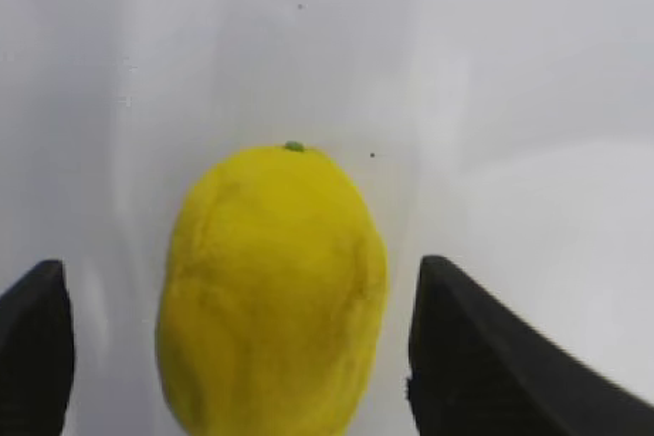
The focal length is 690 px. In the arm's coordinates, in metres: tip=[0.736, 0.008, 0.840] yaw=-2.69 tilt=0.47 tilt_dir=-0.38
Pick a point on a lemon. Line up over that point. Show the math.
Lemon: pixel (270, 303)
Going straight down, the gripper lands at: (249, 293)
Gap right in the image ≈ 0.004 m
Gap up in the image ≈ -0.002 m
Image right, in the arm's axes = (cos(yaw), sin(yaw)) = (cos(-2.69), sin(-2.69)) = (-0.900, -0.436)
Image up, in the arm's axes = (-sin(yaw), cos(yaw)) = (0.436, -0.900)
Move = gap right × image right + gap up × image up = 0.004 × (-0.900, -0.436) + (-0.002) × (0.436, -0.900) = (-0.004, 0.000) m
Goal = tip + move = (0.736, 0.008) + (-0.004, 0.000) = (0.732, 0.008) m
Length of the move = √((-0.004)² + 0.000²) = 0.004 m
Lined up before the move (within 0.02 m)? 0.004 < 0.02, so yes
